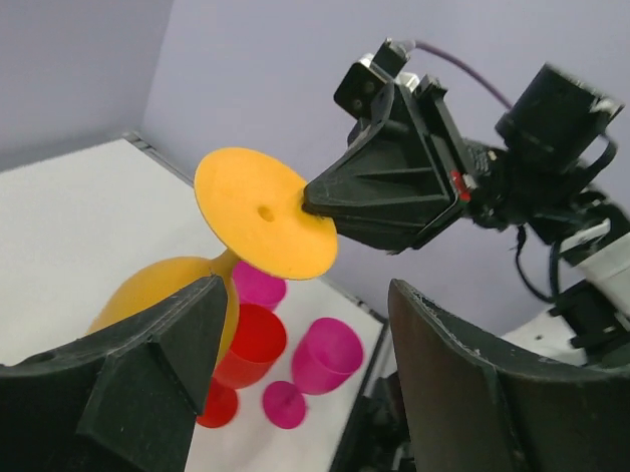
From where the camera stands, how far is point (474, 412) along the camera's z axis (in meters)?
0.064

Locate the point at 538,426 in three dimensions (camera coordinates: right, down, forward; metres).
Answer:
(0.030, 0.025, 0.051)

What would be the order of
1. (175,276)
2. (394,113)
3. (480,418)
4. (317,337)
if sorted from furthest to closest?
(317,337), (394,113), (175,276), (480,418)

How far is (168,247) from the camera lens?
702mm

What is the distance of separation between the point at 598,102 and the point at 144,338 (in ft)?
0.878

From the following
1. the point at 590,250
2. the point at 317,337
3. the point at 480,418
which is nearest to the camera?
the point at 480,418

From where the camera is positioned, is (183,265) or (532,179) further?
(532,179)

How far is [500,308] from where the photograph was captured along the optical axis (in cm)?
78.9

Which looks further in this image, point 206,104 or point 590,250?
point 206,104

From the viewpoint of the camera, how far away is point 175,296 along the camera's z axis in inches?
4.65

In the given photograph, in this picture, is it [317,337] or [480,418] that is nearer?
[480,418]

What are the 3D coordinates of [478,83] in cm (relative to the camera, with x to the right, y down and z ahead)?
(28.1, -26.3, 67.2)

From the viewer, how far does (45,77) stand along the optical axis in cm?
64.7

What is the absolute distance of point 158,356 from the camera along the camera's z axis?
0.292ft

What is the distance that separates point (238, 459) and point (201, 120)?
678 millimetres

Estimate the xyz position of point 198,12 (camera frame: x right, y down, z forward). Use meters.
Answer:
(-0.232, -0.443, 0.777)

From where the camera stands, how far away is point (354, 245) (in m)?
0.846

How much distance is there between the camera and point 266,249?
0.527 ft

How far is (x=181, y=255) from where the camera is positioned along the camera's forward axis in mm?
703

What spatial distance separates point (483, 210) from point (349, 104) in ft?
0.438

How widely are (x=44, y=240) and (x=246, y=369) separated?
402 mm

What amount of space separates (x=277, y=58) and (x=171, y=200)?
0.351 m

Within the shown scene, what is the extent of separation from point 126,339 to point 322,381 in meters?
0.426
